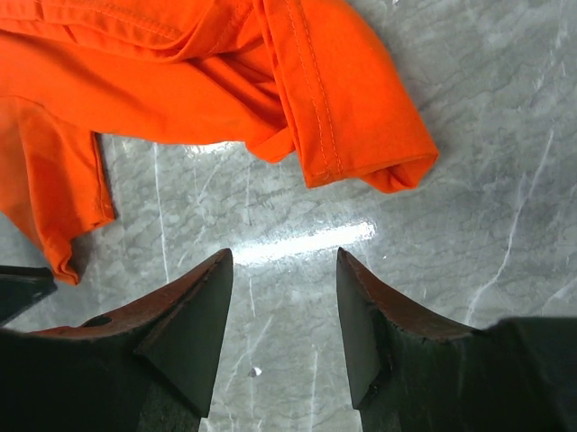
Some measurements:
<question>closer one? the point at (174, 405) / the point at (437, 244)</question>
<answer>The point at (174, 405)</answer>
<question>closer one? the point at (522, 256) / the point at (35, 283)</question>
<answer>The point at (522, 256)</answer>
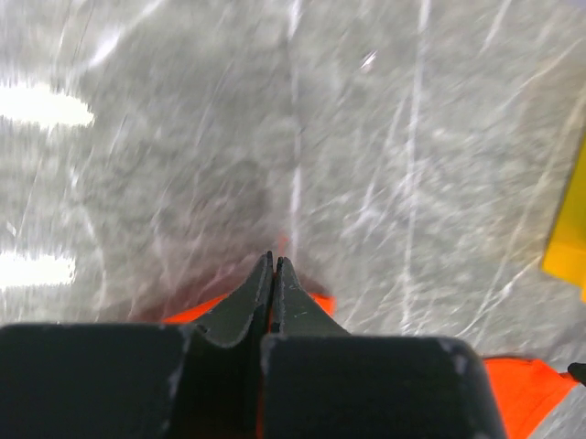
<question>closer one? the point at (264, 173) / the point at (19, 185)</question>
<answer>The point at (19, 185)</answer>
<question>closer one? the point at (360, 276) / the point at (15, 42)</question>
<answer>The point at (15, 42)</answer>
